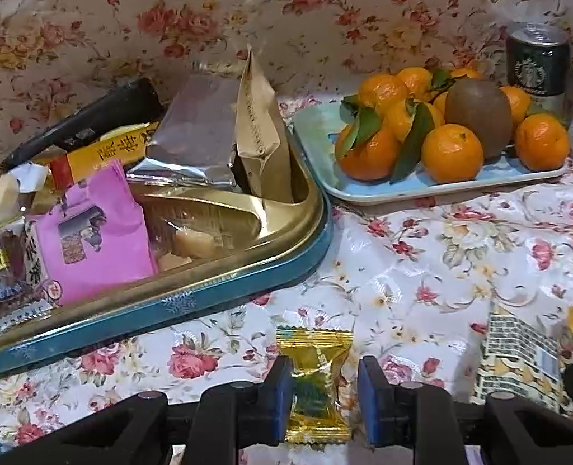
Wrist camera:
Is the spot at <468, 251> or the spot at <435, 79> the nearer one? Answer in a sentence.
Answer:
It looks like the spot at <468, 251> is nearer.
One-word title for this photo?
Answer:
Snacks
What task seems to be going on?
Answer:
The gripper seems to be about to pick up a small shiny gold-wrapped item from the table.
Estimate the camera's range to the point at <315, 385>. Give it in centimeters. Answer in a sentence.
Answer:
It's about 16.1 centimetres away.
How far does the spot at <258, 290> lie from the point of view of this shot in centimeters? Tell me briefly.
Answer:
21.8 centimetres, roughly.
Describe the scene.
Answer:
Black gripper fingers reach toward a small gold-wrapped item on a floral tablecloth. On the left is a gold-coloured tray with a blue rim holding assorted packets, including a bright pink one. At the top right, a light blue tray holds oranges with green leaves and a brown round fruit, with a dark can behind it.
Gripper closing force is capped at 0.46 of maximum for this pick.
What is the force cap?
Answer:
The closing force is capped at 0.46 of maximum.
How far does the spot at <328, 317> lie from the point of view of this shot in centimeters? Answer in a sentence.
Answer:
I'd estimate 20.7 centimetres.
